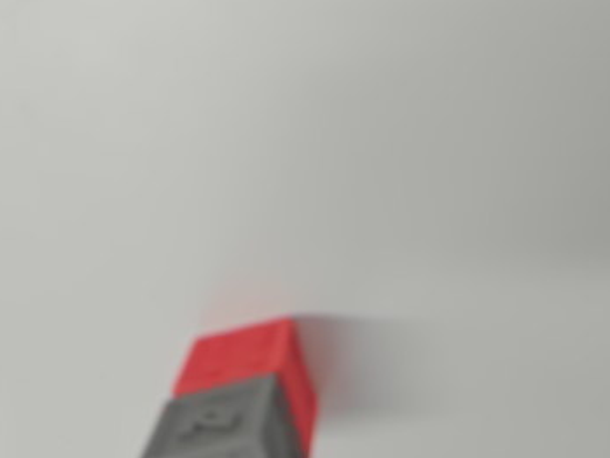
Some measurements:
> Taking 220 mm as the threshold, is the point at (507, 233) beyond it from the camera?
yes
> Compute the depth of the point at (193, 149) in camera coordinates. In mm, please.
438 mm
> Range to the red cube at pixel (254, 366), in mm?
426 mm
